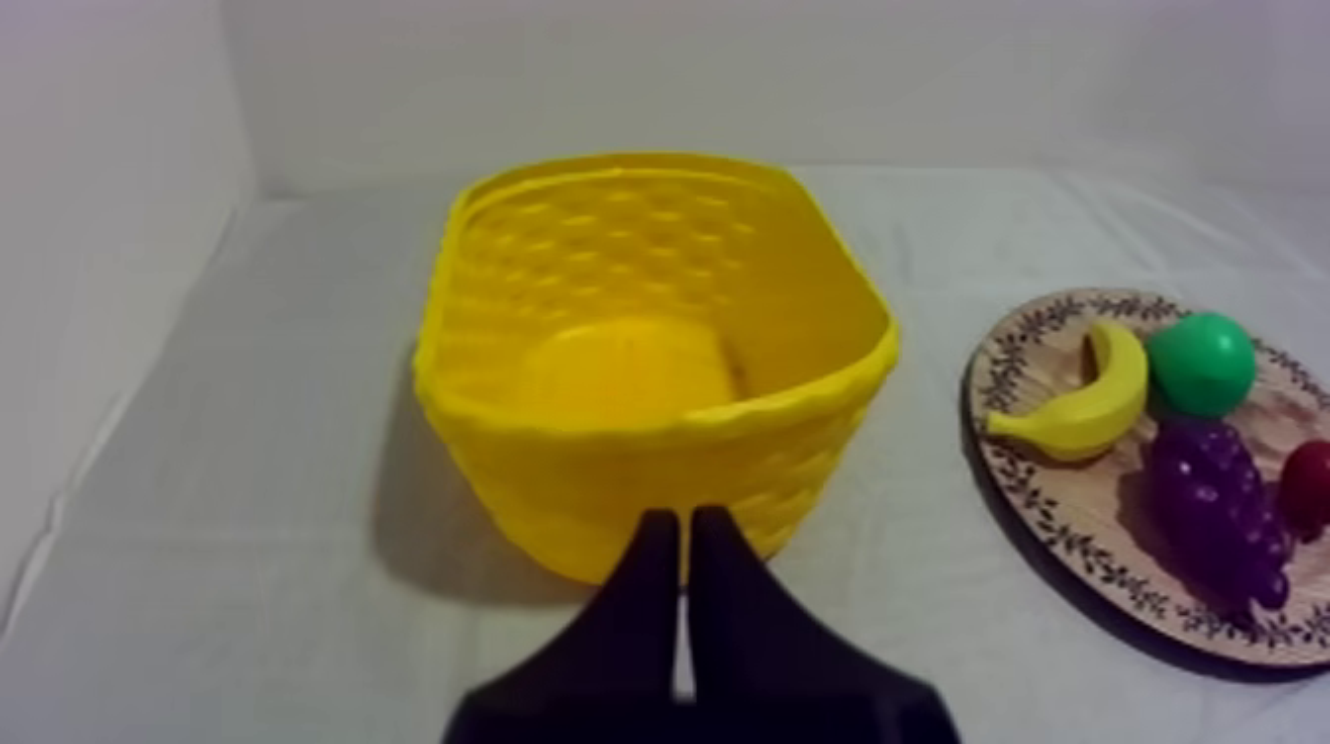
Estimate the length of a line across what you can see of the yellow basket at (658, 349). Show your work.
Physical size ≈ 18.3 cm
Opposite edges: (421, 397), (892, 320)
Apparent size = √((892 - 421)² + (397 - 320)²) = 477 px
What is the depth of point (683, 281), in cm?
47.5
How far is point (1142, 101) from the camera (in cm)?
65.3
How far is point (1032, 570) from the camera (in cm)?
33.3
